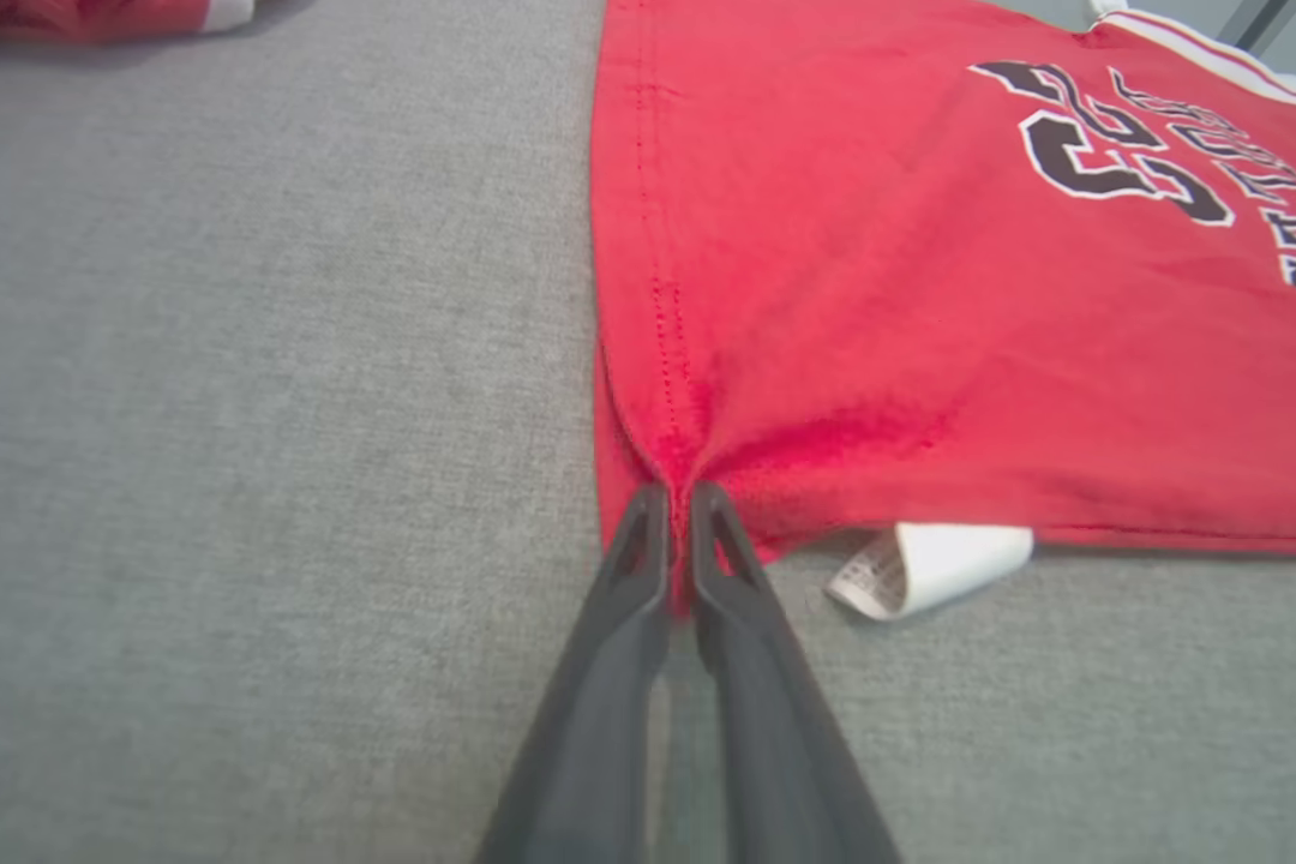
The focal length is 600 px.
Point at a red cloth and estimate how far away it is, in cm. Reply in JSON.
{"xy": [690, 433], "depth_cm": 10.9}
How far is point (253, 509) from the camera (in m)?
0.096
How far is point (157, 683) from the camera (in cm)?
8.3
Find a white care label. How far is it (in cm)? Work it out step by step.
Position in the image: (930, 564)
Edge pixels: (913, 523), (947, 603)
Apparent size = sqrt((947 - 913)^2 + (603 - 523)^2) = 87 px
Real size: about 1.5 cm
Depth = focal length * real size / apparent size = 600 * 1.5 / 87 = 10.3 cm
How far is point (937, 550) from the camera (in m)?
0.103
